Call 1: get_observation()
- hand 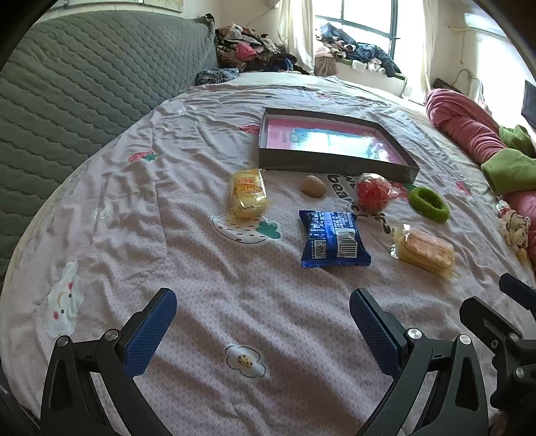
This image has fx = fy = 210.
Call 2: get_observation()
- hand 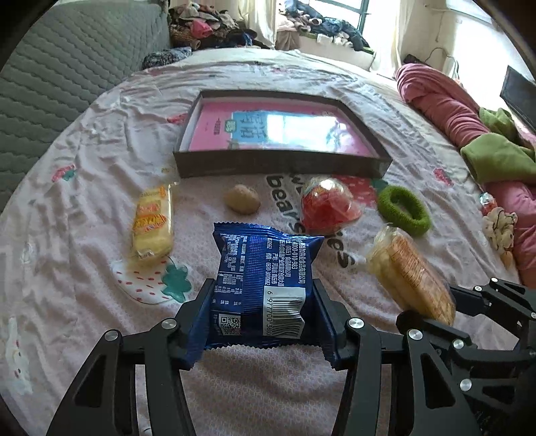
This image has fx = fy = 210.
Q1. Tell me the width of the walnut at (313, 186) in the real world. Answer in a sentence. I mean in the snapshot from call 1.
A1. The walnut at (313, 186) has a width of 1.4 inches.

